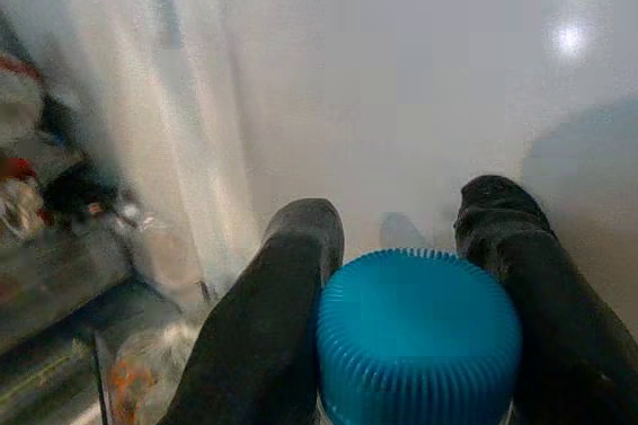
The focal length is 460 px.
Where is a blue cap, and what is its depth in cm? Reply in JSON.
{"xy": [418, 350], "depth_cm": 5.9}
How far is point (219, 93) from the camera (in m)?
0.296
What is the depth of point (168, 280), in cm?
50.7
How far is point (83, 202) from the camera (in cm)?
44.9
